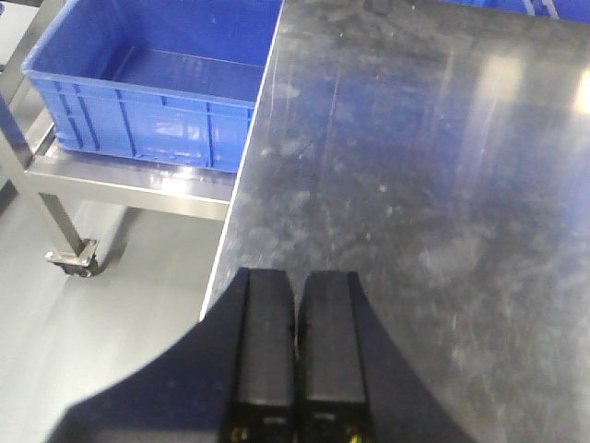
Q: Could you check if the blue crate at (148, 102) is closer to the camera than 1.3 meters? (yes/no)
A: Yes
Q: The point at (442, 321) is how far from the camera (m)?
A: 0.228 meters
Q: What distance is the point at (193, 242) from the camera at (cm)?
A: 105.7 centimeters
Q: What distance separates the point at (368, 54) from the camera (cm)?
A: 35.8 centimeters
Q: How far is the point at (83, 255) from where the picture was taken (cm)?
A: 96.7 centimeters
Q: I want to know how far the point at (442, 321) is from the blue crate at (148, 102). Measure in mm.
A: 554 millimeters
